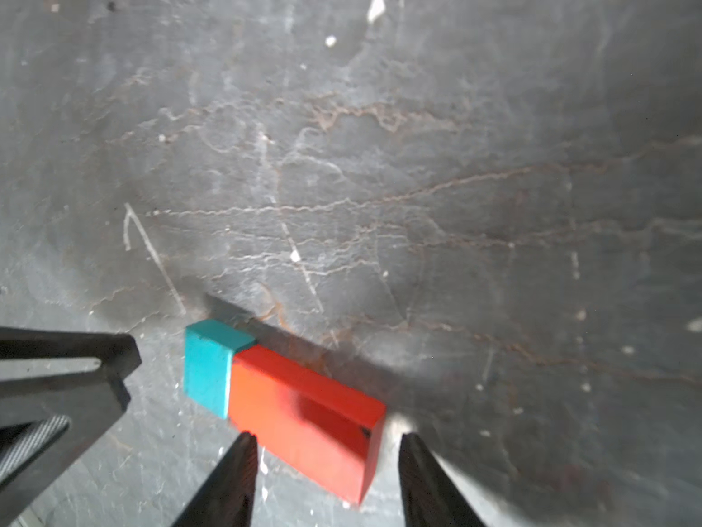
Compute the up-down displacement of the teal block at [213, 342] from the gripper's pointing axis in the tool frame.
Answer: Up 0.008 m.
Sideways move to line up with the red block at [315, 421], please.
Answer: Left 0.006 m.
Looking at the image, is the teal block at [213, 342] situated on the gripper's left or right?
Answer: Left.
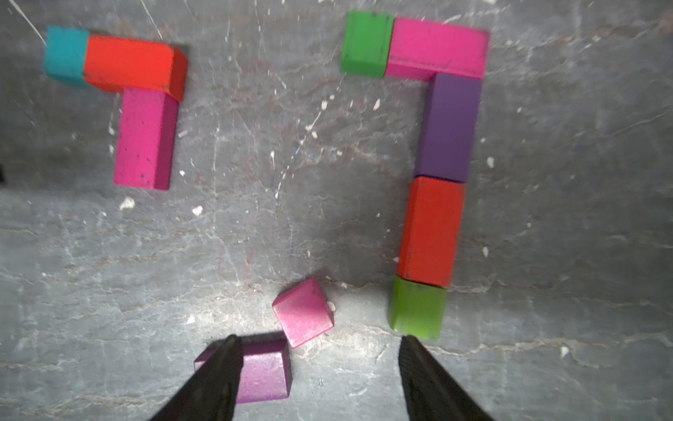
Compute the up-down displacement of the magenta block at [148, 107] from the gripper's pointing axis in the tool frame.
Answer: Up 0.076 m.
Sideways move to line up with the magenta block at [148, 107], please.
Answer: Left 0.115 m.
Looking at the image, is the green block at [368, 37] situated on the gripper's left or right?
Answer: Right.
